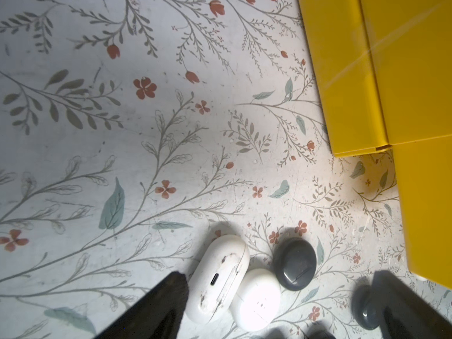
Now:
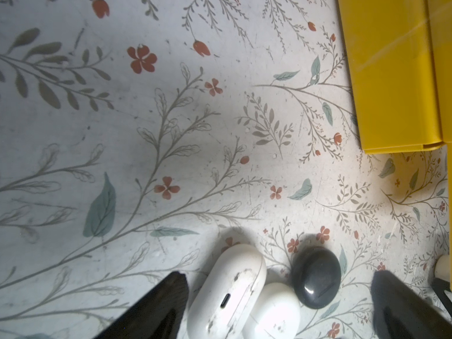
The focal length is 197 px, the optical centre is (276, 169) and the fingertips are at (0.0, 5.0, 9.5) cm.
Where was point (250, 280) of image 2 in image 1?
[235, 262]
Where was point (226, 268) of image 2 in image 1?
[215, 252]
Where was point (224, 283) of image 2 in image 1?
[213, 265]
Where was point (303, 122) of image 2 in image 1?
[279, 133]
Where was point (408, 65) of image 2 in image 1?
[359, 85]
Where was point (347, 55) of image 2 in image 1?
[316, 75]
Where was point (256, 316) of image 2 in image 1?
[241, 294]
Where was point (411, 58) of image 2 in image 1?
[361, 79]
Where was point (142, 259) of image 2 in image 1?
[146, 248]
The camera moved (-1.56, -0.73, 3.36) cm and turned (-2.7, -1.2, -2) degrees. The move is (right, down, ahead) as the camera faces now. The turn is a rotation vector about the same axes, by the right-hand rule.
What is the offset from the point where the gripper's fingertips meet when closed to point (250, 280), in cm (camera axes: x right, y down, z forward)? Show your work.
Same point in image 1: (235, 262)
Lens distortion: small
Without the rotation = (235, 262) rotated by (2.7, 1.2, 2) degrees = (237, 249)
Disparity in y = 249 - 280 = -31 px
Pixels from centre = 249 - 169 = 80 px
Depth = (focal length × move down - pixels from centre × move ahead) / disparity = (197 × (-0.73) - 80 × 3.36) / (-31) = (-143.81 - 268.8) / (-31) = -412.61 / (-31) = 13.3 cm
Right of the camera ≈ -1.8 cm
Down from the camera ≈ 7.0 cm
From the fingertips = (right, down, depth) - fingertips = (-1.8, 7.0, 13.3) - (0.0, 5.0, 9.5) = (-1.8, 2.0, 3.8) cm
Between the fingers? no
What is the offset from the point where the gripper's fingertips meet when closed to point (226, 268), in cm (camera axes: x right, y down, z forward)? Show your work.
Same point in image 1: (215, 252)
Lens distortion: small
Without the rotation = (215, 252) rotated by (2.7, 1.2, 2) degrees = (218, 239)
Disparity in y = 239 - 268 = -29 px
Pixels from centre = 239 - 169 = 70 px
Depth = (focal length × move down - pixels from centre × move ahead) / disparity = (197 × (-0.73) - 70 × 3.36) / (-29) = (-143.81 - 235.2) / (-29) = -379.01 / (-29) = 13.1 cm
Right of the camera ≈ -3.4 cm
Down from the camera ≈ 6.2 cm
From the fingertips = (right, down, depth) - fingertips = (-3.4, 6.2, 13.1) - (0.0, 5.0, 9.5) = (-3.4, 1.2, 3.6) cm
Between the fingers? no
